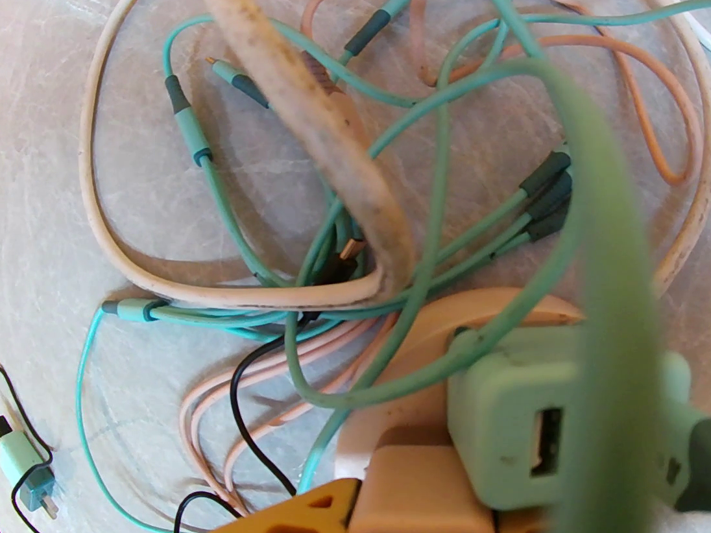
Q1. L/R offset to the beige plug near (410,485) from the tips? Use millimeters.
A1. 5 to the right

